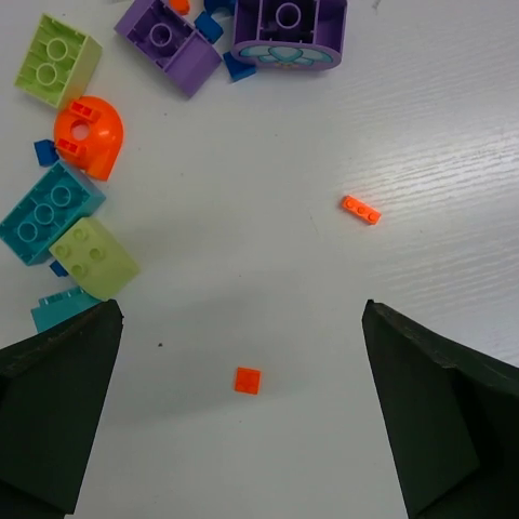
Need the left-right offset of the small orange plate at (x=361, y=210) wrt the fingertips. Answer in cm. right 7.1
does the tiny orange square brick at (x=248, y=378) fall within 10 cm of gripper tips
Return a boolean. false
How far does the purple brick at (x=169, y=38) sit from the gripper fingertips in cm? 18.3
Determine how far the end effector tips are from the yellow-green brick at (x=58, y=61). Answer in cm. 20.7
Give the along-axis distance from the fingertip plane to the pale green brick at (x=94, y=257). Answer in cm. 9.0
Operator question: is the pale green brick at (x=94, y=257) on the right of the gripper? Return a boolean. false
In 3D, how far are the fingertips from the teal brick at (x=48, y=211) in cm? 18.1
